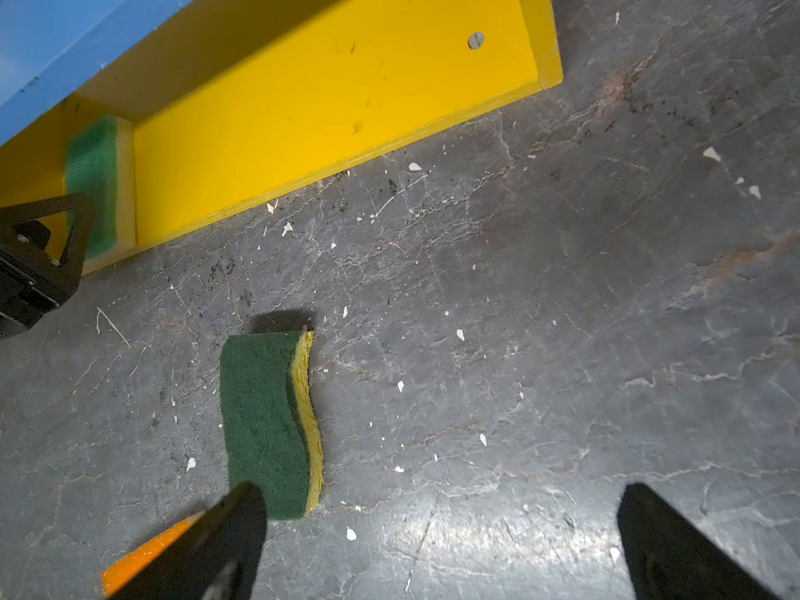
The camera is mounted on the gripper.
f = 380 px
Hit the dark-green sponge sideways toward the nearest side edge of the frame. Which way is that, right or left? left
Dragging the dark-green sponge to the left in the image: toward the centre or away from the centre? away from the centre
